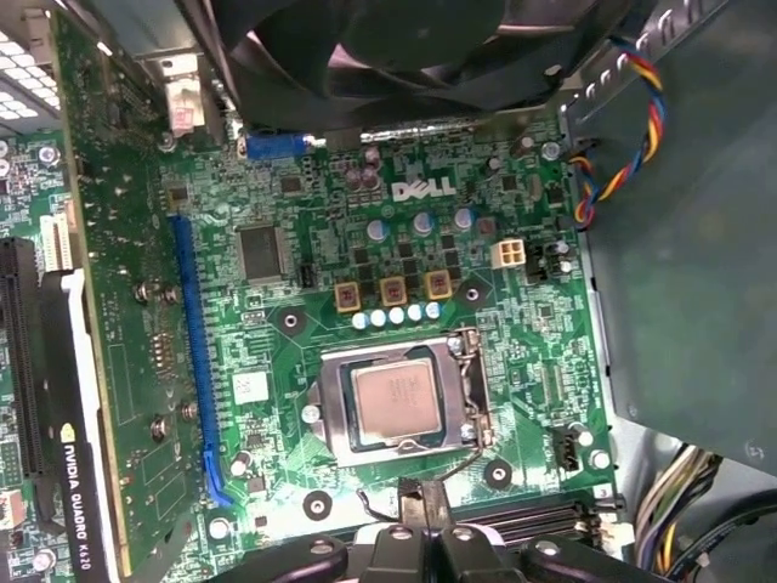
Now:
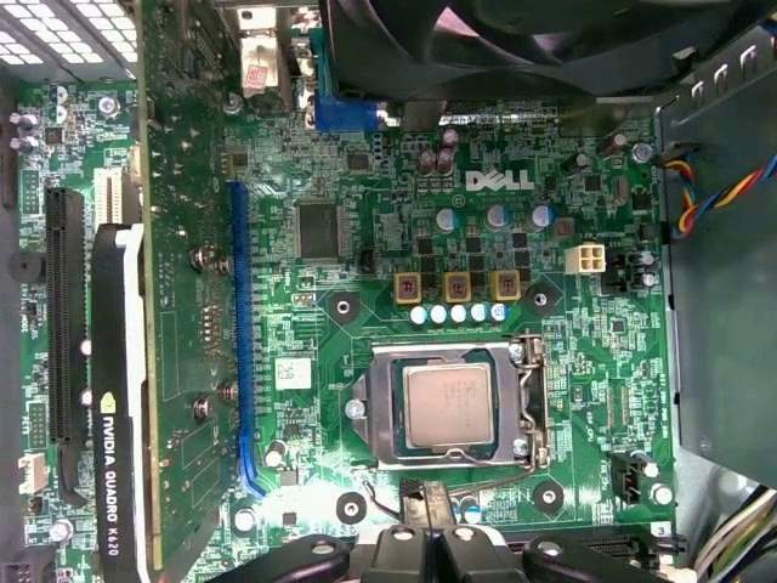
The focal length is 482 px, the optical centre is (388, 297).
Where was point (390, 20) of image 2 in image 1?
[287, 66]
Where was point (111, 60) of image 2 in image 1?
[45, 113]
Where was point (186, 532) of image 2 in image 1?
[153, 541]
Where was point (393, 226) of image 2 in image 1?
[330, 241]
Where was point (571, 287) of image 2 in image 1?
[499, 280]
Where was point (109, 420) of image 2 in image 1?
[70, 448]
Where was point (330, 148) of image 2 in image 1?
[264, 175]
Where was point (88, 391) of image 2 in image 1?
[50, 425]
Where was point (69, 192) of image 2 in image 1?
[19, 240]
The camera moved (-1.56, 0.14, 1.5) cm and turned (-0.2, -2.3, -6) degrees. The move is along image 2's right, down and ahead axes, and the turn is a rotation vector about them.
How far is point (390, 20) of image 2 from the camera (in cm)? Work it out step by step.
In image 1: (287, 66)
Lens distortion: small
Corrected for the turn = (287, 66) rotated by (0.2, 2.3, 6) degrees = (331, 57)
Disparity in x = 331 − 390 = -59 px
Pixels from centre = 331 − 388 = -57 px
Depth = (focal length × move right − pixels from centre × move ahead) ÷ disparity = (482 × (-1.56) − (-57) × 1.5) ÷ (-59) = (-751.92 − (-85.5)) ÷ (-59) = -666.42 ÷ (-59) = 11.3 cm
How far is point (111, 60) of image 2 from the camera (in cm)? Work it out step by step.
In image 1: (45, 113)
Lens distortion: small
Corrected for the turn = (45, 113) rotated by (0.2, 2.3, 6) degrees = (93, 83)
Disparity in y = 83 − 60 = 23 px
Pixels from centre = 83 − 297 = -214 px
Depth = (focal length × move down − pixels from centre × move ahead) ÷ disparity = (482 × 0.14 − (-214) × 1.5) ÷ 23 = (67.48 − (-321)) ÷ 23 = 388.48 ÷ 23 = 16.9 cm
